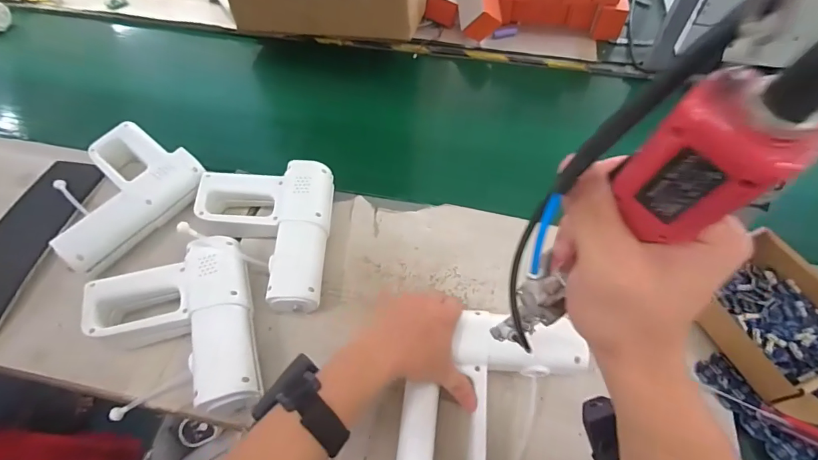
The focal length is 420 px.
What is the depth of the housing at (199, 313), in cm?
50.1
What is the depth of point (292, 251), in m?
0.537
